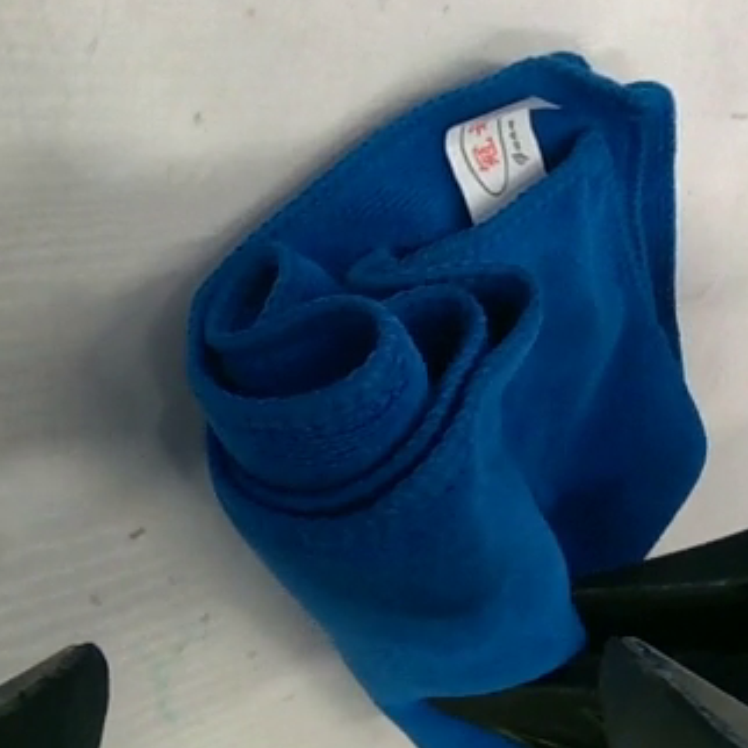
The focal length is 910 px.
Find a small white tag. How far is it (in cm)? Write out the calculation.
Pixel: (495, 161)
Endpoints: (491, 112), (520, 190)
Apparent span = sqrt((520 - 491)^2 + (190 - 112)^2) = 83 px
True span: about 1.8 cm
Distance from the camera = focal length * true span / apparent span = 910 * 1.8 / 83 = 19.7 cm
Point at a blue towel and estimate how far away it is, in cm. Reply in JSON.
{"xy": [449, 410], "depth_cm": 15.2}
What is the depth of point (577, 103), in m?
0.209
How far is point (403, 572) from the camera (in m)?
0.164
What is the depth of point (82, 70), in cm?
14.2
